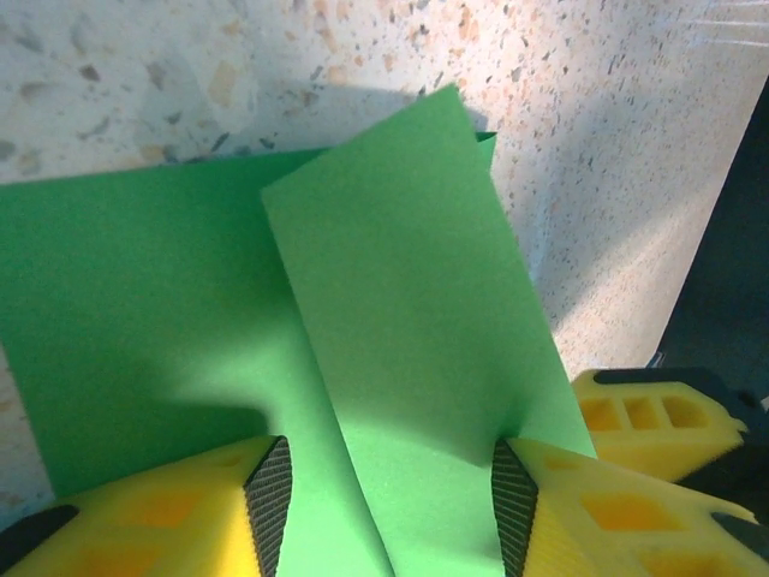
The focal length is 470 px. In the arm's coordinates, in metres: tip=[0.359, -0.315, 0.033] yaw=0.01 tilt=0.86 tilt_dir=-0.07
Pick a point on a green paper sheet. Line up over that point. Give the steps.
Green paper sheet: pixel (153, 337)
Where the gripper would land: (390, 459)
Gap right in the image ≈ -0.030 m
Gap up in the image ≈ 0.036 m
Image right, in the arm's axes = (cos(yaw), sin(yaw)) = (cos(0.01), sin(0.01)) = (1.000, 0.010)
Image up, in the arm's axes = (-sin(yaw), cos(yaw)) = (-0.010, 1.000)
Move = gap right * image right + gap up * image up = -0.030 * (1.000, 0.010) + 0.036 * (-0.010, 1.000) = (-0.030, 0.036) m
Target = tip + move = (0.359, -0.315) + (-0.030, 0.036) = (0.329, -0.279) m
Length of the move = sqrt((-0.030)^2 + 0.036^2) = 0.047 m
Lined up to begin with (within 0.02 m)? 0.047 >= 0.02, so no
